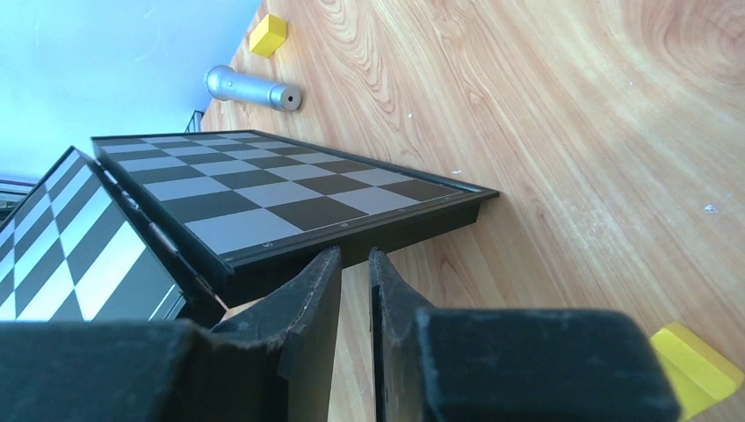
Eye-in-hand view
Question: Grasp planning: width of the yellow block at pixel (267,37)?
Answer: 3.5 cm.

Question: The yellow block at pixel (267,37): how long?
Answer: 5.5 cm.

